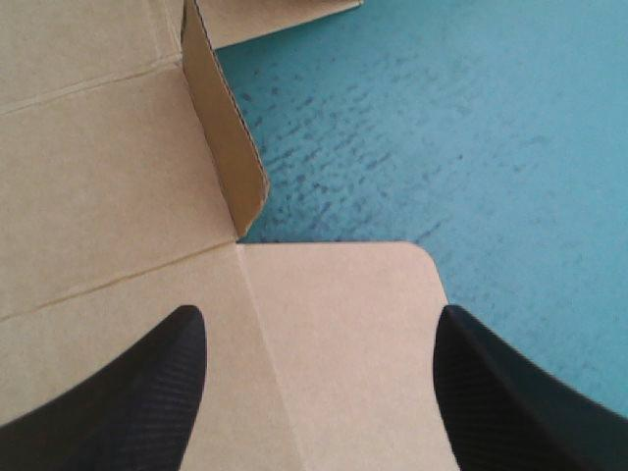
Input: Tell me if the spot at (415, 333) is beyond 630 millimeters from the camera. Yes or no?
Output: No
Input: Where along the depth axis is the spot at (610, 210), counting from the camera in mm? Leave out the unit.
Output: 273
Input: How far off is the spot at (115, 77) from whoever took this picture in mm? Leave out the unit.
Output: 252
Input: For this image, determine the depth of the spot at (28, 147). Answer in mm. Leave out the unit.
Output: 247
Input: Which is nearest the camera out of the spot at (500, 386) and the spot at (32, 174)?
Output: spot at (500, 386)
